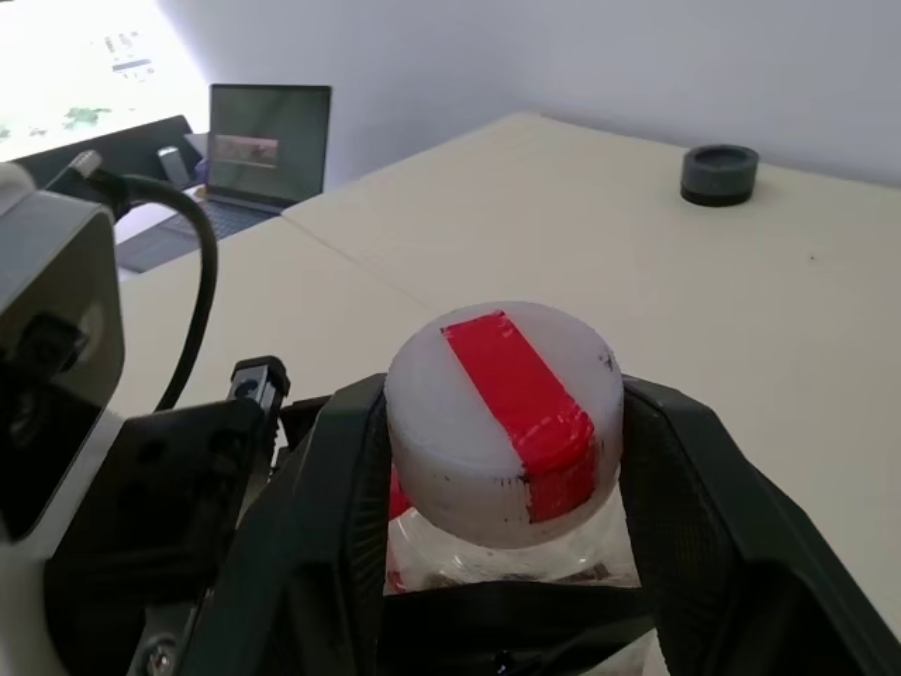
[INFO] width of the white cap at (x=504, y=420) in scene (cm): 3.4
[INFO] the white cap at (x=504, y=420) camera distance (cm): 7.8
